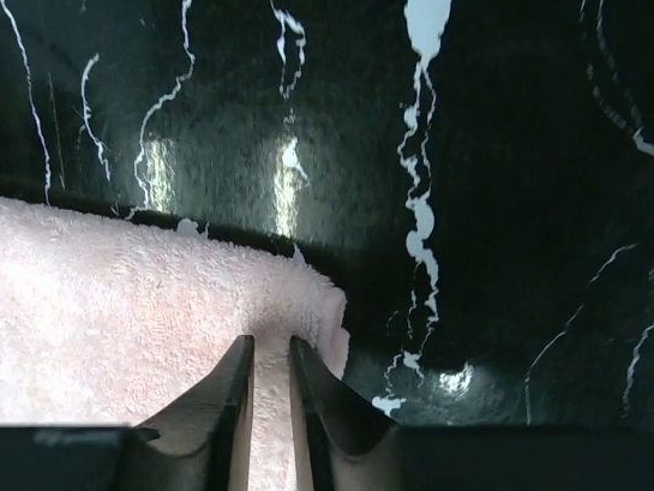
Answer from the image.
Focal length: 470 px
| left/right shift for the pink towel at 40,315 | left 86 mm |
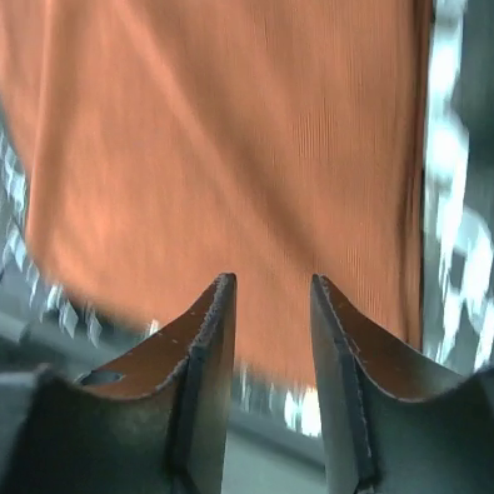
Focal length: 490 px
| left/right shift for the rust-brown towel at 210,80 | left 29 mm |
